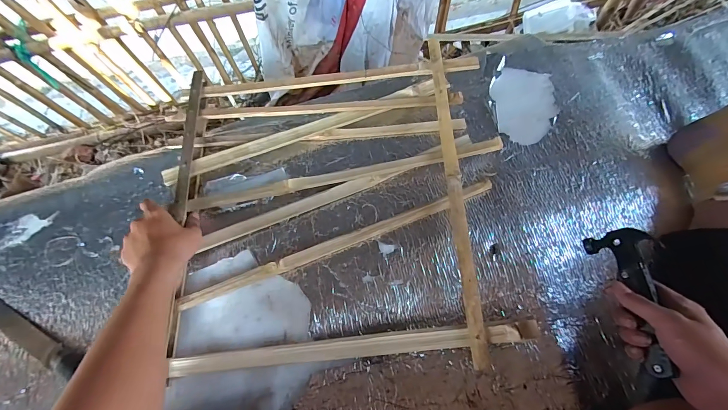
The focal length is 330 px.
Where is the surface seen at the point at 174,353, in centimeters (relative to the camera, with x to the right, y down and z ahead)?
(-25.0, 19.6, 43.7)

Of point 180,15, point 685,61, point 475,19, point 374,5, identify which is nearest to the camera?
point 685,61

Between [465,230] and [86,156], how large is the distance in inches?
62.97

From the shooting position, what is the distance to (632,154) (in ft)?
1.667

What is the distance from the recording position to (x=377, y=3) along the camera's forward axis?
36.32 inches

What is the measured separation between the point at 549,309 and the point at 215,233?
0.489 meters

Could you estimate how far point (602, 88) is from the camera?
566 mm

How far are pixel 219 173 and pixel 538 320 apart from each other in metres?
0.532

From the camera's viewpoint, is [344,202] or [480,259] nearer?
[480,259]

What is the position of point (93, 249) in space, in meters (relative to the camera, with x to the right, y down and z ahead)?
(-0.413, 0.068, 0.505)

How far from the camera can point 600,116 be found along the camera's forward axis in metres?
0.536

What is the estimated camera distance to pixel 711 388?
0.294m

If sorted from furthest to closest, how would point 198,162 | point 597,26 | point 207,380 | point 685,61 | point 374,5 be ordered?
1. point 597,26
2. point 374,5
3. point 685,61
4. point 198,162
5. point 207,380

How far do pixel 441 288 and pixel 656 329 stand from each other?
0.224m

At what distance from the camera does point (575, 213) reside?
48.3 cm

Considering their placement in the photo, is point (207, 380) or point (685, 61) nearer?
point (207, 380)

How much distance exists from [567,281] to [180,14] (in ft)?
4.070

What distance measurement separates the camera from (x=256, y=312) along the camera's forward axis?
0.454 metres

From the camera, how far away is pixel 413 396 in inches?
16.70

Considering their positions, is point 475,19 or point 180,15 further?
point 475,19

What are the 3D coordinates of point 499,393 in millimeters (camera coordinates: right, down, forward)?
(173, 241, 422)

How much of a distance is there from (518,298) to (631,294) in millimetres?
126

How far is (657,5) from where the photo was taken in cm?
127.7
